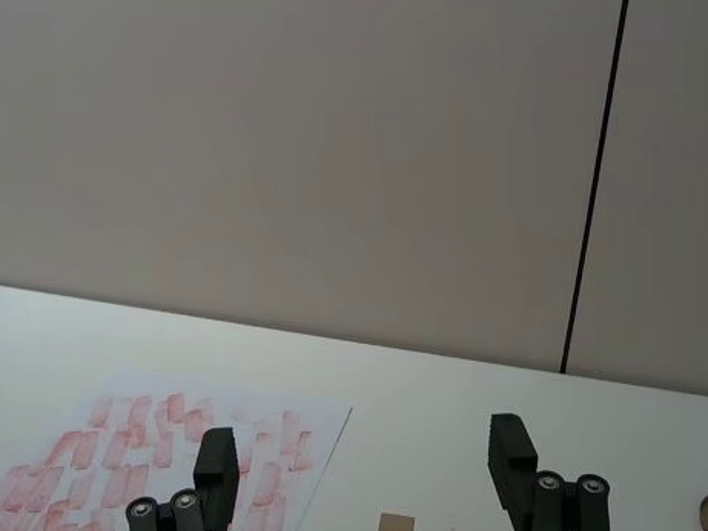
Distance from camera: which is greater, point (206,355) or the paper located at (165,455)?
point (206,355)

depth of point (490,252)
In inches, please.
around 20.0 inches

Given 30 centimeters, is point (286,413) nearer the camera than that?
no

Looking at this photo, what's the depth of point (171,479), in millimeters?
around 393 millimeters

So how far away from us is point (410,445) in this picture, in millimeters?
around 436 millimeters

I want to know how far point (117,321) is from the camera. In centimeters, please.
around 59.1 centimeters

